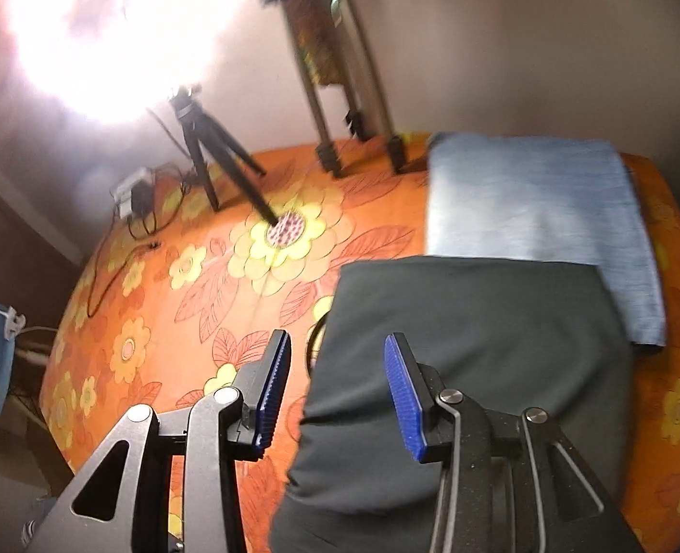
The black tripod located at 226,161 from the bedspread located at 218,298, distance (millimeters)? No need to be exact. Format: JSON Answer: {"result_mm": 161}
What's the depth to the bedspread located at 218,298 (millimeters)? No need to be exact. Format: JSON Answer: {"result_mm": 333}
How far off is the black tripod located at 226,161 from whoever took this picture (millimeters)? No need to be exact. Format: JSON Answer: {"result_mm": 310}
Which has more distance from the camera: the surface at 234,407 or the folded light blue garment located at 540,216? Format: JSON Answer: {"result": "folded light blue garment located at 540,216"}
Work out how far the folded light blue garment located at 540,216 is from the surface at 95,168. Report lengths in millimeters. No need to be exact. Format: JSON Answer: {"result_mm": 970}
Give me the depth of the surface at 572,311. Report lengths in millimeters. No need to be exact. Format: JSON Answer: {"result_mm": 154}
